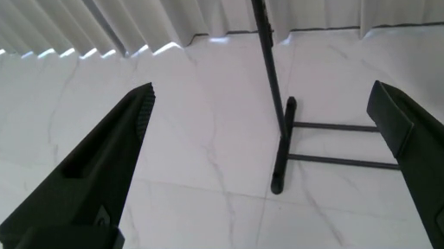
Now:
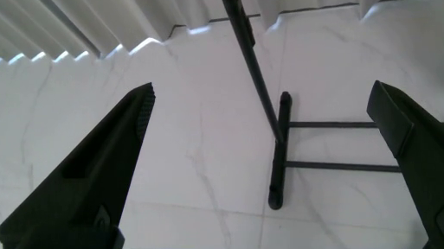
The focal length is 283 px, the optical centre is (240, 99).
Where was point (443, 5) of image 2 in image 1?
[434, 34]
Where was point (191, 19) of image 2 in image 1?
[212, 29]
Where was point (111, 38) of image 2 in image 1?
[138, 39]
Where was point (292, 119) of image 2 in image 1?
[296, 120]
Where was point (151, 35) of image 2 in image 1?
[173, 40]
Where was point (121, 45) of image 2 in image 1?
[147, 46]
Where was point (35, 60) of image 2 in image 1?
[64, 55]
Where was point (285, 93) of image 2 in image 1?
[291, 98]
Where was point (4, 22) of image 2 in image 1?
[44, 18]
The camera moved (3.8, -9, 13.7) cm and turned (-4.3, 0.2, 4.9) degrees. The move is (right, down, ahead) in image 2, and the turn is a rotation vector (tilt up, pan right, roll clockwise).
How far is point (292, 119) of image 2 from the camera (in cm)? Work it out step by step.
In image 1: (296, 120)
Lens distortion: small
Without the rotation = (296, 120) rotated by (4.3, -0.2, -4.9) degrees = (296, 94)
Shift in y = 94 − 119 = -25 px
Pixels from centre = 94 − 99 = -5 px
Depth = (focal length × move down − pixels from centre × move ahead) / shift = (283 × (-9) − (-5) × 13.7) / (-25) = (-2547 − (-68.5)) / (-25) = -2478.5 / (-25) = 99.1 cm
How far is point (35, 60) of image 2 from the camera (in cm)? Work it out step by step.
In image 1: (64, 55)
Lens distortion: small
Without the rotation = (64, 55) rotated by (4.3, -0.2, -4.9) degrees = (56, 48)
Shift in x = 56 − 35 = 21 px
Pixels from centre = 56 − 240 = -184 px
Depth = (focal length × move right − pixels from centre × move ahead) / shift = (283 × 3.8 − (-184) × 13.7) / 21 = (1075.4 − (-2520.8)) / 21 = 3596.2 / 21 = 171.2 cm
